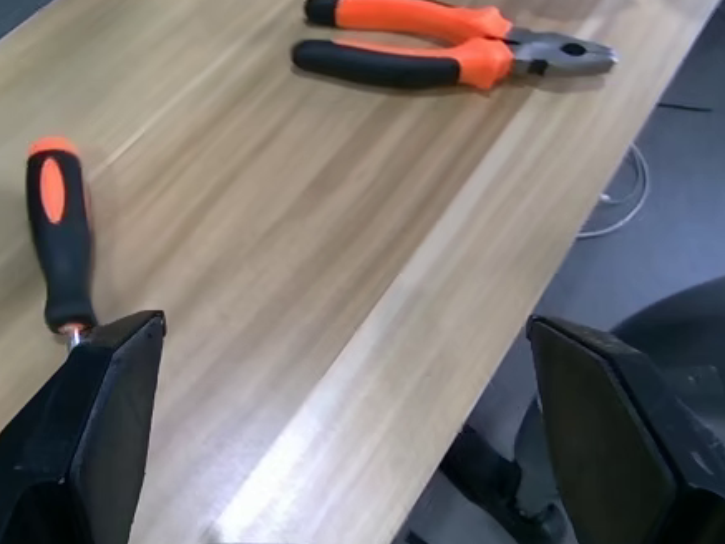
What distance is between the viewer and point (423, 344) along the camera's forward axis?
0.846ft

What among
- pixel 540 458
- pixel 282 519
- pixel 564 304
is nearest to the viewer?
pixel 282 519

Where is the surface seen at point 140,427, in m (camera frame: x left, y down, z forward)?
(0.039, 0.027, 0.109)

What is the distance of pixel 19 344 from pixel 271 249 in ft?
0.351

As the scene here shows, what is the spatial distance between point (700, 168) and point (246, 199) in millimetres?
1077

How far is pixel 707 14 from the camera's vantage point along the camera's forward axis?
1.241ft

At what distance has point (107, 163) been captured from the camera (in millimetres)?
289

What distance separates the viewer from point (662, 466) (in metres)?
0.082

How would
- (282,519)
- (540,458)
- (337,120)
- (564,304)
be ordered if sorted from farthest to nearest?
(564,304)
(540,458)
(337,120)
(282,519)

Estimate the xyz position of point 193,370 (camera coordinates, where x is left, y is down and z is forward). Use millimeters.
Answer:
(65, 37, 243)

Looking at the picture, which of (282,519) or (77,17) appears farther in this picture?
(77,17)

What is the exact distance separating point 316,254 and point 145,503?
0.389 ft

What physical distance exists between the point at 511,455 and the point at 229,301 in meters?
0.675

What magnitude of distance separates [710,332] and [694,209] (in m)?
0.805

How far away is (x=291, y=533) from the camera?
216 millimetres

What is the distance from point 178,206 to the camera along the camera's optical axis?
11.06 inches

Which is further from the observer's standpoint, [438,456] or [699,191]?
[699,191]

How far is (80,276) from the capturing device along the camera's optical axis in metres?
0.244

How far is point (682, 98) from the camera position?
1235 mm

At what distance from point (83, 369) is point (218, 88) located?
246 millimetres

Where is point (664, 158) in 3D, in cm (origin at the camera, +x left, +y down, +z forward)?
(-50.6, -19.2, 116.1)

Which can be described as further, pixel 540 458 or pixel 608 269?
pixel 608 269

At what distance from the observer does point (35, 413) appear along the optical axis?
0.086 metres
